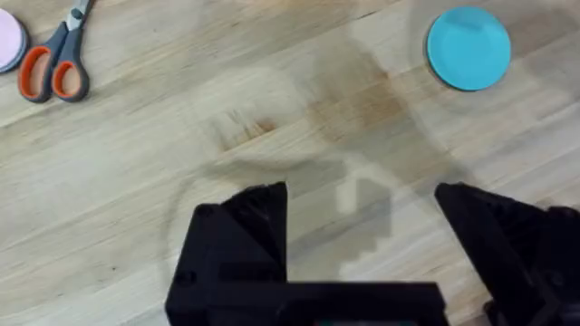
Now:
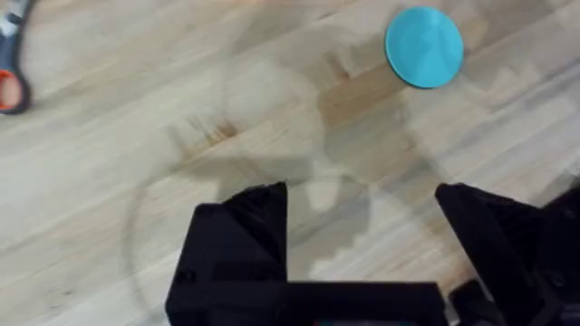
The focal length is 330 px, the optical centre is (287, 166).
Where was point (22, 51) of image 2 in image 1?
[83, 44]
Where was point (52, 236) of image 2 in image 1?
[101, 215]
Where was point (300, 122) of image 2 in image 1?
[336, 120]
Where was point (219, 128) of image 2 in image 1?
[258, 122]
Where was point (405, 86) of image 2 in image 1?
[446, 88]
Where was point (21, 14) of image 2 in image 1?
[83, 10]
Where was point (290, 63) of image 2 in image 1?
[329, 62]
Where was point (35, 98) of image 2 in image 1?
[93, 87]
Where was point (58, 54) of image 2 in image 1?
[115, 48]
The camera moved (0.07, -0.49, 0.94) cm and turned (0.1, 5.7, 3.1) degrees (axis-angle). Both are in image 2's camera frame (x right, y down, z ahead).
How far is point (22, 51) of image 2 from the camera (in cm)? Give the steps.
Match in image 1: (83, 44)
Lens distortion: small
Without the rotation = (83, 44) rotated by (-0.1, -5.7, -3.1) degrees = (28, 49)
Parallax in x = 28 - 22 = 6 px, too small to triangulate
Estimated depth ~ 37.9 cm
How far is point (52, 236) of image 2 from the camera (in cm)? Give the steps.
Match in image 1: (101, 215)
Lens distortion: small
Without the rotation = (101, 215) rotated by (-0.1, -5.7, -3.1) degrees = (58, 230)
Parallax in x = 58 - 52 = 6 px, too small to triangulate
Estimated depth ~ 36.8 cm
